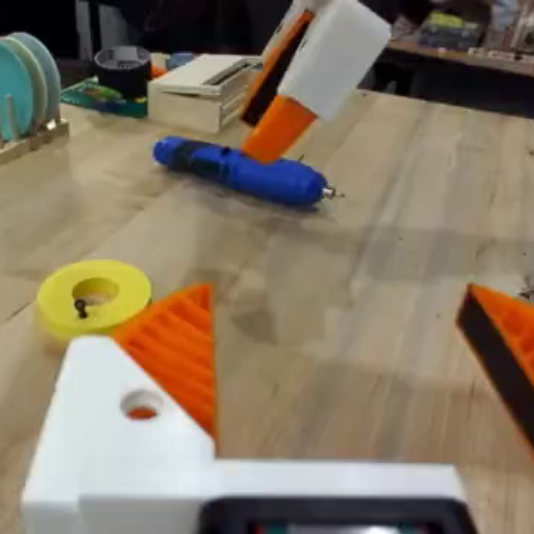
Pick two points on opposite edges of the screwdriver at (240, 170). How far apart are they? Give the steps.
Real size ~ 21.7 cm
Opposite edges: (155, 149), (338, 195)
Size in pixels = sqrt((338 - 155)**2 + (195 - 149)**2) = 189 px
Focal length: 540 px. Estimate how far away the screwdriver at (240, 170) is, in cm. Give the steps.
Depth = focal length * real size / size in pixels = 540 * 21.7 / 189 = 62.0 cm
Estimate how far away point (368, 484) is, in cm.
10.2
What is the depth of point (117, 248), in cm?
51.0
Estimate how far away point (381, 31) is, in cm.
26.5
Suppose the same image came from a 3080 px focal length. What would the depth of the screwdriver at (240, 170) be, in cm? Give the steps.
Depth = focal length * real size / size in pixels = 3080 * 21.7 / 189 = 353.6 cm
